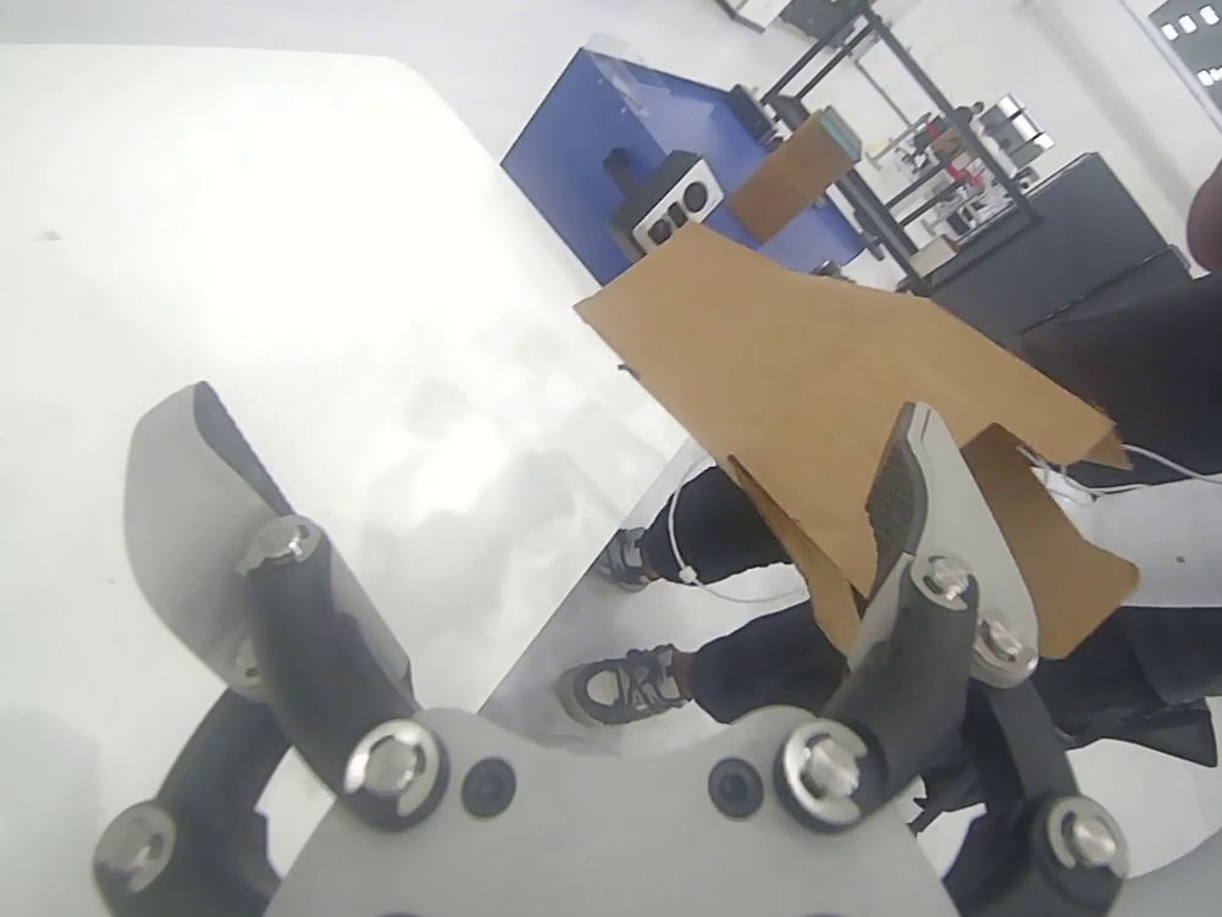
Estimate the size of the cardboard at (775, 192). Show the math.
Real size ≈ 15.4 cm
Endpoints: (743, 223), (834, 139)
Size in pixels = √((834 - 743)² + (223 - 139)²) = 124 px
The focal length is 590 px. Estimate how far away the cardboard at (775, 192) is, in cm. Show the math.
Depth = focal length × real size / size in pixels = 590 × 15.4 / 124 = 73.3 cm
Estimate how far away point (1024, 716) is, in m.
0.076
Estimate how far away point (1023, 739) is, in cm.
7.4
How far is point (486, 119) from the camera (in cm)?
214.1
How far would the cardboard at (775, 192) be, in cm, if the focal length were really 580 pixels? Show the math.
Depth = focal length × real size / size in pixels = 580 × 15.4 / 124 = 72.0 cm
